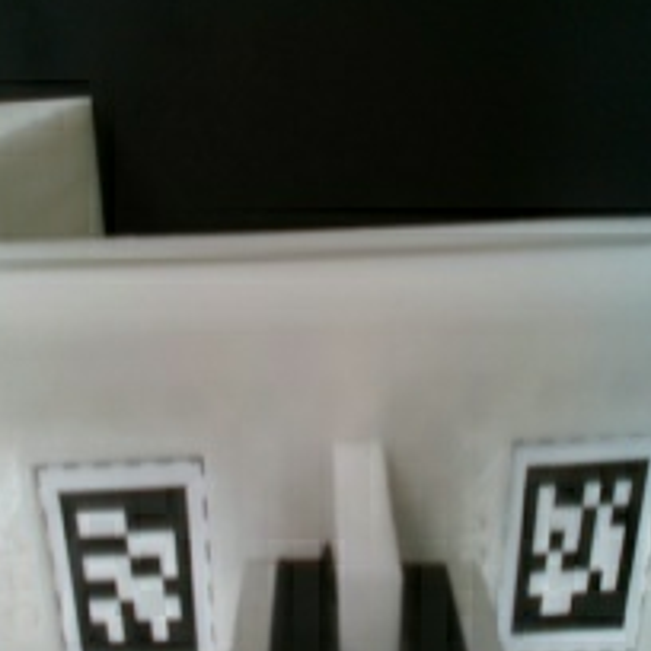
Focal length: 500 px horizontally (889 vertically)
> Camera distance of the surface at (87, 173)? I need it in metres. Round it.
0.12 metres
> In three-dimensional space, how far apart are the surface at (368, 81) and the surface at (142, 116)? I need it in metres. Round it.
0.06 metres
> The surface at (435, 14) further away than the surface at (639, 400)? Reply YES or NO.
YES
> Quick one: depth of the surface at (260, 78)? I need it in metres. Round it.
0.12 metres
